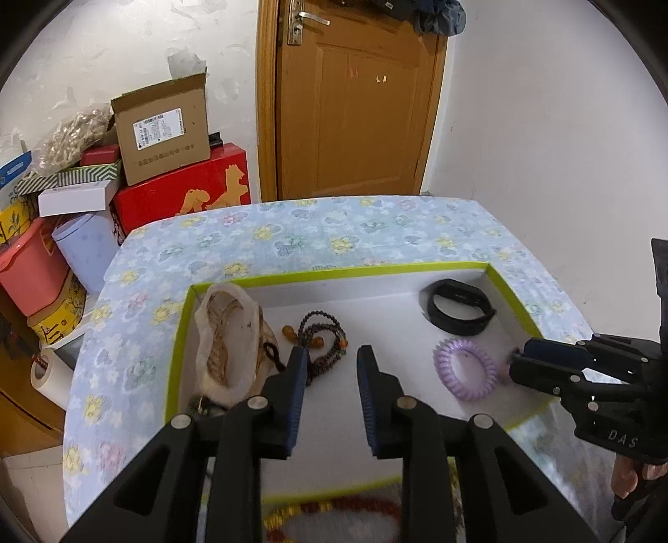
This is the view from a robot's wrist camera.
closest between the spot at (216, 253) and the spot at (246, 142): spot at (216, 253)
lens-to-spot at (470, 358) distance (m): 0.182
distance to the spot at (466, 197) minus distance to the spot at (224, 325) (m): 1.020
the spot at (353, 496) z-depth (m): 0.111
straight-line distance the spot at (353, 496) to the spot at (466, 197) (m): 1.412
